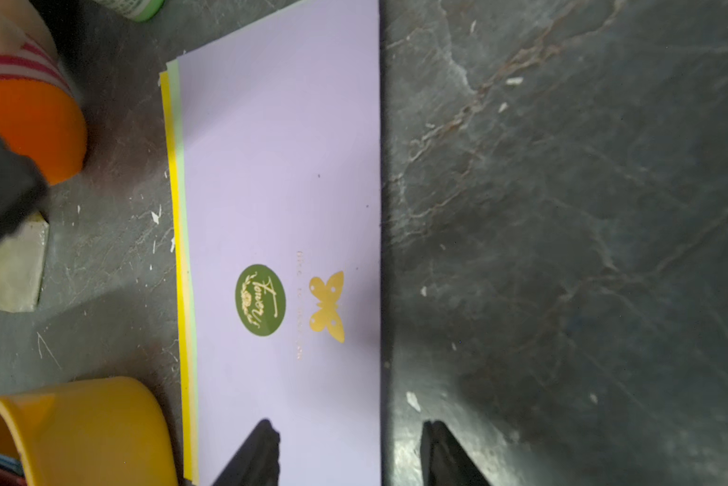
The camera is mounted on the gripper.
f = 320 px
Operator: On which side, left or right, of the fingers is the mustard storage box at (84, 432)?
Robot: left
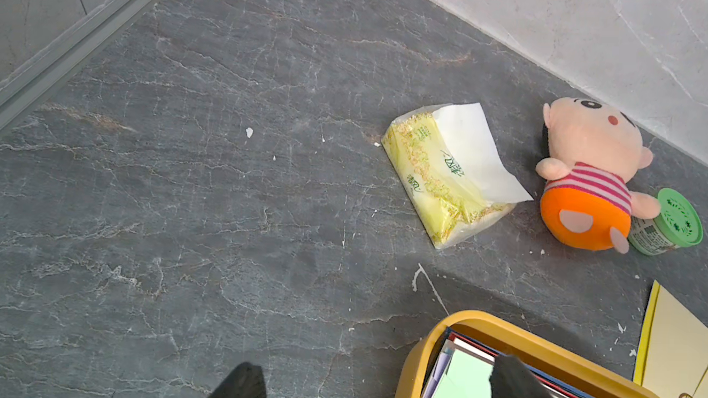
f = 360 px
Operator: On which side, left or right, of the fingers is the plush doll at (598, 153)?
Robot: right
